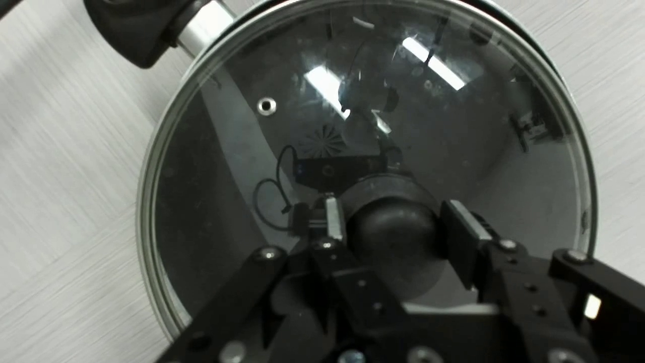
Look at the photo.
Q: Quick one: depth of the lid @ [453, 135], in cm? A rough figure will do.
A: approx. 21 centimetres
Q: What's the distance between the dark round knob @ [393, 230] and the surface at [558, 303], in cm? A rough figure will do.
A: approx. 7 centimetres
Q: closer to camera: the dark round knob @ [393, 230] or the surface at [132, 119]?
A: the dark round knob @ [393, 230]
Q: which is deeper the surface at [235, 80] or the surface at [287, 299]
A: the surface at [235, 80]
Q: Which has the larger depth value, the surface at [431, 335] or the surface at [82, 196]?
A: the surface at [82, 196]
Q: what's the real distance the surface at [431, 335] to the lid @ [453, 135]
Measure in cm. A rough figure will do.
A: approx. 15 centimetres
Q: depth of the surface at [558, 303]
Measure in cm. A rough figure will do.
A: approx. 9 centimetres
